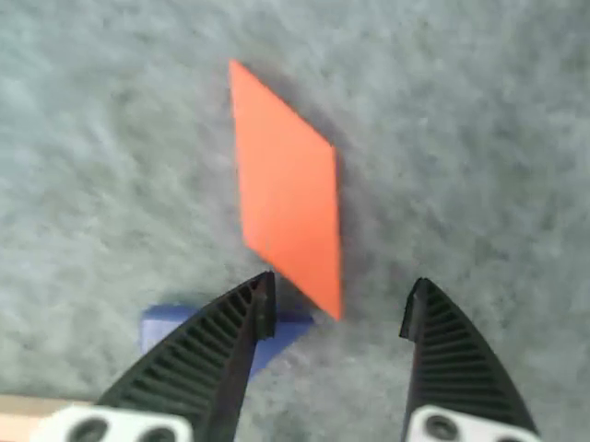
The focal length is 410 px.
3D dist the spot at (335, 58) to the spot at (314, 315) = 7.3 centimetres
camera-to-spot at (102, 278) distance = 12.4 centimetres
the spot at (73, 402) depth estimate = 13.1 centimetres
